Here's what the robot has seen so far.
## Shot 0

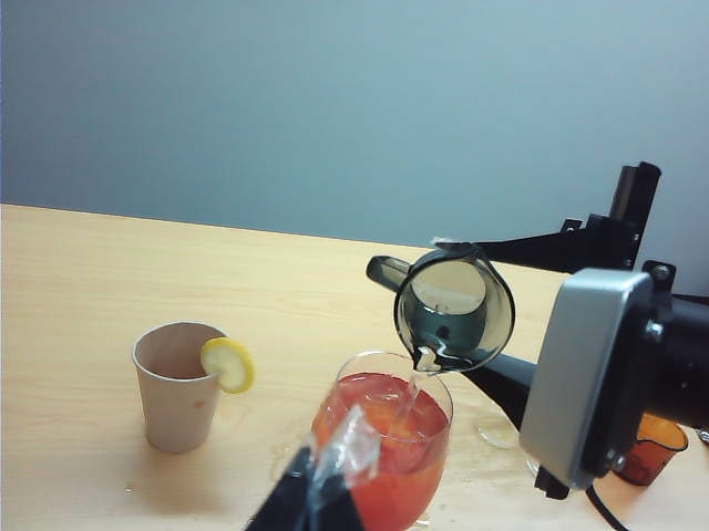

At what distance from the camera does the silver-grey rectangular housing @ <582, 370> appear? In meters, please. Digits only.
0.162
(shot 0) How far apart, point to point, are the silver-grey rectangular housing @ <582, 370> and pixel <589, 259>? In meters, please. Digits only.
0.083
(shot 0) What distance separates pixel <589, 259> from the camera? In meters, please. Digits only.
0.229
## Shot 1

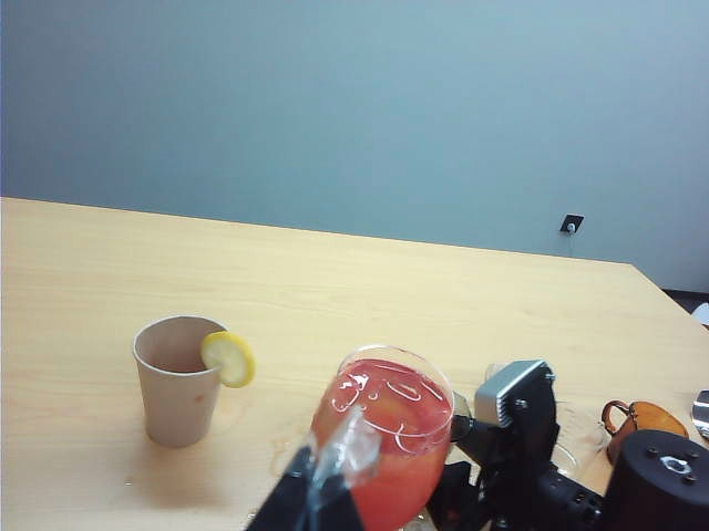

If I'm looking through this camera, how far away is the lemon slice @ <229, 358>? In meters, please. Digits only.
0.391
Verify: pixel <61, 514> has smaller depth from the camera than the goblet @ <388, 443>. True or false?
False.
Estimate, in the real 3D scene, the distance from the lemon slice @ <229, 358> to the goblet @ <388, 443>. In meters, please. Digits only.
0.186
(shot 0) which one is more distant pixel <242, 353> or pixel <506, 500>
pixel <506, 500>
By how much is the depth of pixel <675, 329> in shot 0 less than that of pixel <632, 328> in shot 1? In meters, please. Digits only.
0.569
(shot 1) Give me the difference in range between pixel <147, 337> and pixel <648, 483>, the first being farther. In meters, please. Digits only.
0.126
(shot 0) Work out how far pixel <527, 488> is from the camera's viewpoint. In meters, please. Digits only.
0.485
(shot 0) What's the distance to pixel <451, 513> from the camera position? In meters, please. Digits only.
0.442
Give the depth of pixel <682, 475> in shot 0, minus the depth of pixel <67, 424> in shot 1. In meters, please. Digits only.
0.120
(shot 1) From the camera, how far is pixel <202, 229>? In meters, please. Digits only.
0.753
